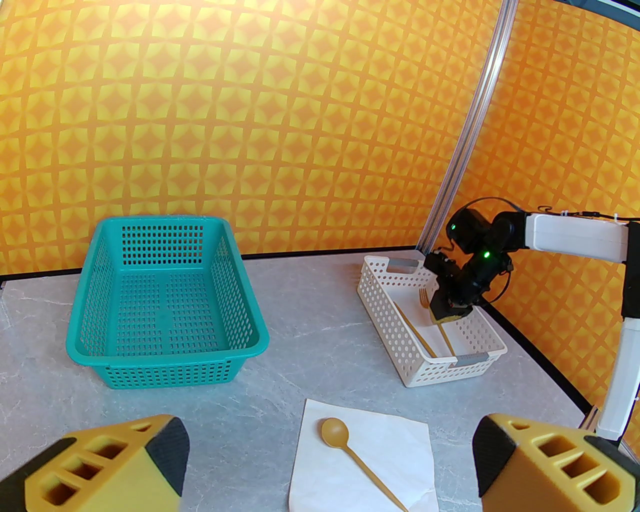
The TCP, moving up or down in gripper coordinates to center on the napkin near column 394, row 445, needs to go 336 mm down.
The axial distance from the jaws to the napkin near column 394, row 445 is 194 mm.
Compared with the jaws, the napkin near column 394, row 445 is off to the right.
